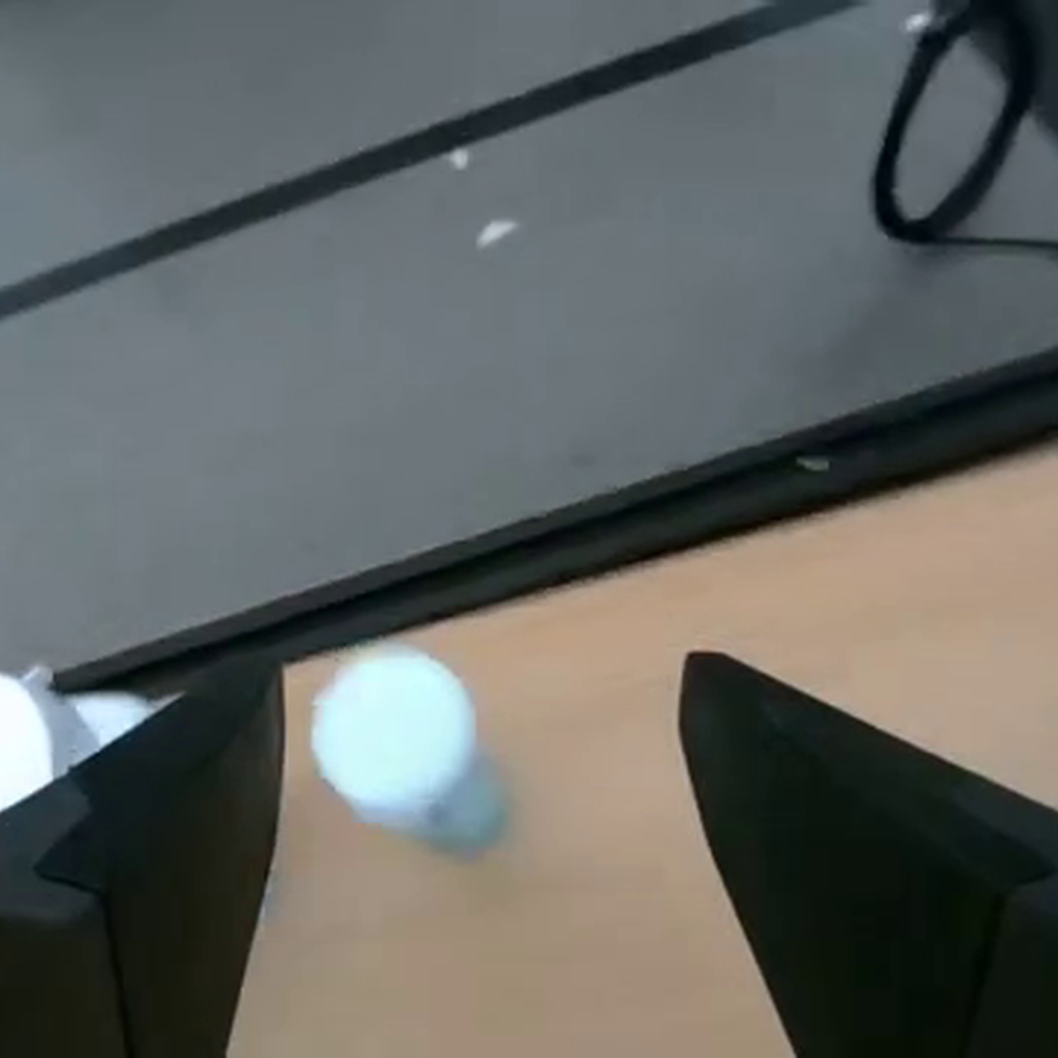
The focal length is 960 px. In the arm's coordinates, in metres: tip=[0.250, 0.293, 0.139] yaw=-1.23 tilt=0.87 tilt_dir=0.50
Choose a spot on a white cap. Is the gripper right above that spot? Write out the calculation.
White cap: at (392, 730)
Going straight down, the gripper lands at: (526, 861)
Error right in the picture: about -0.017 m
Error up in the picture: about 0.010 m
Picture right, in the arm's axes = (cos(yaw), sin(yaw)) = (cos(-1.23), sin(-1.23)) = (0.334, -0.942)
Picture up, in the arm's axes = (-sin(yaw), cos(yaw)) = (0.942, 0.334)
Move = error right * picture right + error up * picture up = -0.017 * (0.334, -0.942) + 0.010 * (0.942, 0.334) = (0.004, 0.019) m
New position = tip + move = (0.250, 0.293) + (0.004, 0.019) = (0.254, 0.312) m
Length of the move = sqrt(0.004^2 + 0.019^2) = 0.019 m
Lined up (within 0.02 m)? 0.019 < 0.02, so yes
